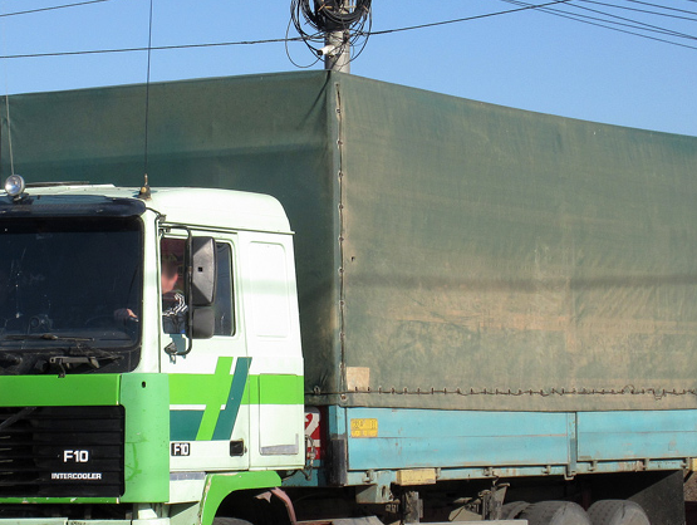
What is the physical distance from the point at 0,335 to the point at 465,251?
13.1ft

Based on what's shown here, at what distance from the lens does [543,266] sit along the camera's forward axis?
11722 mm

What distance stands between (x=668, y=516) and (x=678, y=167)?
127 inches

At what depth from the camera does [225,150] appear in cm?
992

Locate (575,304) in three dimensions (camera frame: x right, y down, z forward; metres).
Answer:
(1.86, 0.35, 12.02)

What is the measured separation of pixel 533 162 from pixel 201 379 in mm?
4372

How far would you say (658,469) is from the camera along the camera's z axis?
13023 mm

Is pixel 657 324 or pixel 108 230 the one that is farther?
pixel 657 324

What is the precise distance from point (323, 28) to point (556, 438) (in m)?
6.49

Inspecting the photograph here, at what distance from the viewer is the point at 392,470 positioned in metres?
9.75

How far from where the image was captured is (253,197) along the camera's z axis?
30.0 feet

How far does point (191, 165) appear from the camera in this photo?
10.0 metres

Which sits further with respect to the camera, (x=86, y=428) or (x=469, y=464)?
(x=469, y=464)

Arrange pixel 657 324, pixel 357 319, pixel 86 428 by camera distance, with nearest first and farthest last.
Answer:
1. pixel 86 428
2. pixel 357 319
3. pixel 657 324

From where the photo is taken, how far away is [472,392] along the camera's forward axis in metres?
10.7

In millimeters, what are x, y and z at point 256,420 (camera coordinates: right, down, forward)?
(-564, 971, 8809)

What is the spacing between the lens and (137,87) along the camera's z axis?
10329mm

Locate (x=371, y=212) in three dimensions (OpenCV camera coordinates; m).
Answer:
(0.15, -0.34, 9.87)

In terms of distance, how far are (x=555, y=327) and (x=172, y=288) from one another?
173 inches

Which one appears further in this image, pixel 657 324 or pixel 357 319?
pixel 657 324

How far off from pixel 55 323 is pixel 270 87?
8.25ft

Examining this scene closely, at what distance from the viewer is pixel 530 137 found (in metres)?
11.8

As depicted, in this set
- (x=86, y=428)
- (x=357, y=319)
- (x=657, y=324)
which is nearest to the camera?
(x=86, y=428)
